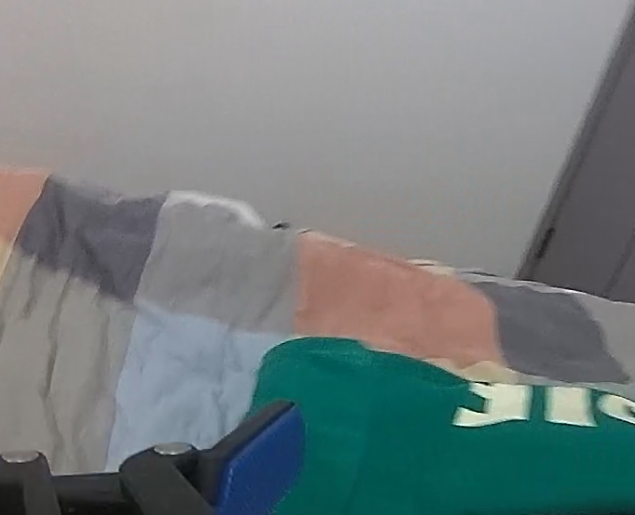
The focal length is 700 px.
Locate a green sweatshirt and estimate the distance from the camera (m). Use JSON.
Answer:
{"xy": [482, 487], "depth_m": 0.451}

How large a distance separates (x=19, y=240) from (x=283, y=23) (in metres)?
1.25

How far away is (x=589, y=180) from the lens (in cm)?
207.1

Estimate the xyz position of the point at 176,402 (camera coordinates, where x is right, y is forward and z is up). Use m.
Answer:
(-0.127, 0.594, -0.125)

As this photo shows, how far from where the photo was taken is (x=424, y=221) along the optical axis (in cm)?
217.4

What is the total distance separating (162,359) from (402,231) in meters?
1.60

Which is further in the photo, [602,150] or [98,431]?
[602,150]

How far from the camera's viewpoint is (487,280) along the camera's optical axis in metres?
0.90

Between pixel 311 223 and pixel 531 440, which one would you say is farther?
pixel 311 223

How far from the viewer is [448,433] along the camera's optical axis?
0.51 meters

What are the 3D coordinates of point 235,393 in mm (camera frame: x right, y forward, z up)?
(-77, 623, -122)

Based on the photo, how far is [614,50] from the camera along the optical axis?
1.97 metres

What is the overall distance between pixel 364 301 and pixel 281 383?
239 millimetres

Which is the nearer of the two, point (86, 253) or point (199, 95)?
point (86, 253)

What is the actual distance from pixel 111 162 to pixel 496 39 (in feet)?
3.78

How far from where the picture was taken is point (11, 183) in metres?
0.80

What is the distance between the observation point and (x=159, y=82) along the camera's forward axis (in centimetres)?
180.5

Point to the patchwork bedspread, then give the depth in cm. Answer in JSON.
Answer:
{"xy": [46, 319], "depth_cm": 63.9}

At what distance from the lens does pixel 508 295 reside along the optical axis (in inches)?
34.44
